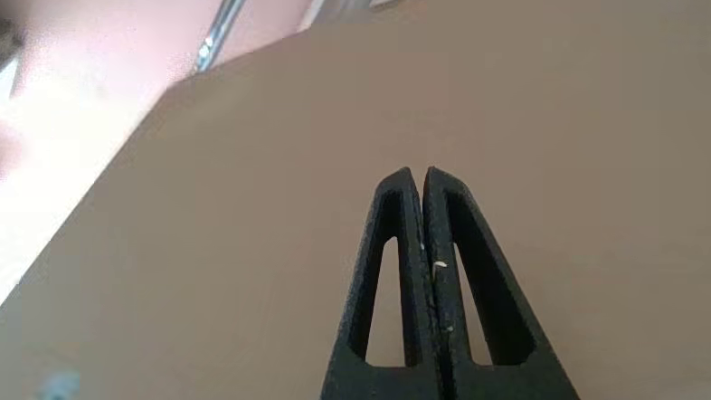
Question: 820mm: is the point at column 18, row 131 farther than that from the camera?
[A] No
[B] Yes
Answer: [B] Yes

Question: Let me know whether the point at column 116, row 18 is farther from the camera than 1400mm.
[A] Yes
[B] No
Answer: [B] No

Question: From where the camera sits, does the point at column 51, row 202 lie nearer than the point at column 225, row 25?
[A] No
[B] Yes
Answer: [A] No

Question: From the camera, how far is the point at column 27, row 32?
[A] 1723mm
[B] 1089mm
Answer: [B] 1089mm

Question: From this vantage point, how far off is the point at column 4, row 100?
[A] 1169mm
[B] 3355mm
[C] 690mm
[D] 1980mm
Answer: [A] 1169mm

